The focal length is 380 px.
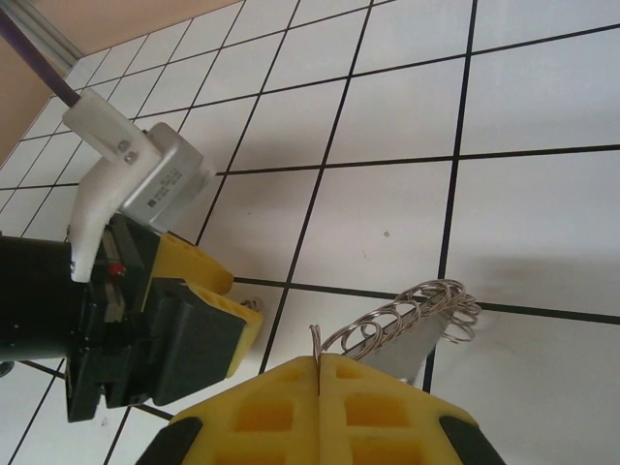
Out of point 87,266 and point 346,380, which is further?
point 87,266

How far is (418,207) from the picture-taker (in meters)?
0.247

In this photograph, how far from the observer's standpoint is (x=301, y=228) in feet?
0.923

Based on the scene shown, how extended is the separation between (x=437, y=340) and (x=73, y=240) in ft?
0.593

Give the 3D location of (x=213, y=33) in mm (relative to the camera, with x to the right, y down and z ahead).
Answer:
(-129, -273, 512)

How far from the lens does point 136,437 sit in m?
0.255

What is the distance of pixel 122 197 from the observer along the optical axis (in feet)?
0.517

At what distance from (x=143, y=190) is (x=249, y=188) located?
16.6cm

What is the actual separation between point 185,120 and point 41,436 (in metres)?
0.326

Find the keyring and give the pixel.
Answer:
(417, 312)

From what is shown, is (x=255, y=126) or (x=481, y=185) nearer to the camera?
(x=481, y=185)

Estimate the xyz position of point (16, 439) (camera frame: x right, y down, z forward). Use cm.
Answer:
(-23.3, 16.1, 30.2)

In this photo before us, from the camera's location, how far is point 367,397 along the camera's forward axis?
0.071 m

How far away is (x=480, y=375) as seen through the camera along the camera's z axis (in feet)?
0.612

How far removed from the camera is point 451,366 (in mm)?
194

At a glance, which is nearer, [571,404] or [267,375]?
[267,375]

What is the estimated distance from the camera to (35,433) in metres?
0.297

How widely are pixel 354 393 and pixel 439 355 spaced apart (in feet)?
0.475
